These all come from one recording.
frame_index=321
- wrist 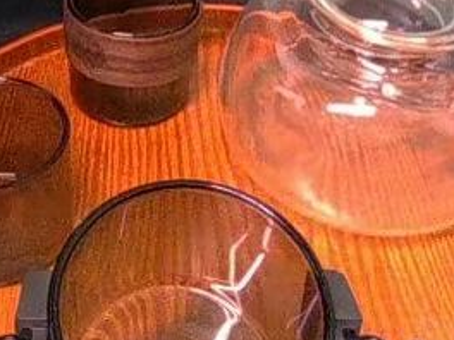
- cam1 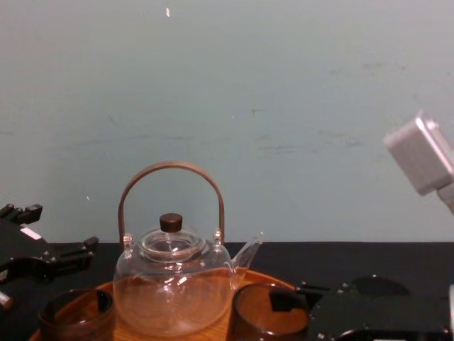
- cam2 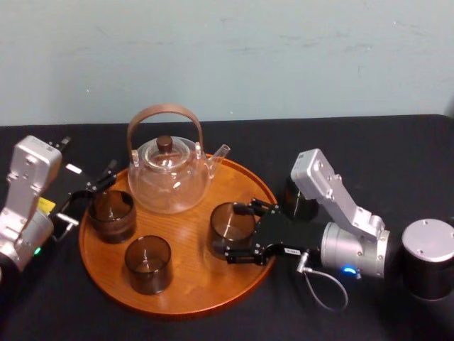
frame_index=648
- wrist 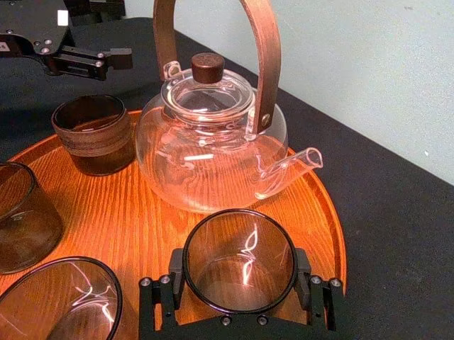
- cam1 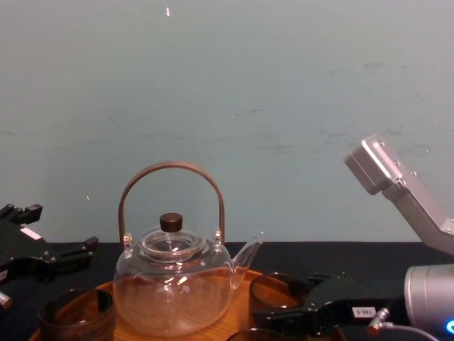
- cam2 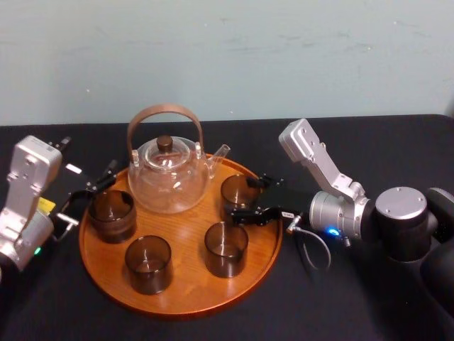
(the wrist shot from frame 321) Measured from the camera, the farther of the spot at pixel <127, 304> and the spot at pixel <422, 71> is the spot at pixel <422, 71>.
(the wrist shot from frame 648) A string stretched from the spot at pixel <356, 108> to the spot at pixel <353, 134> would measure 1.4 inches.
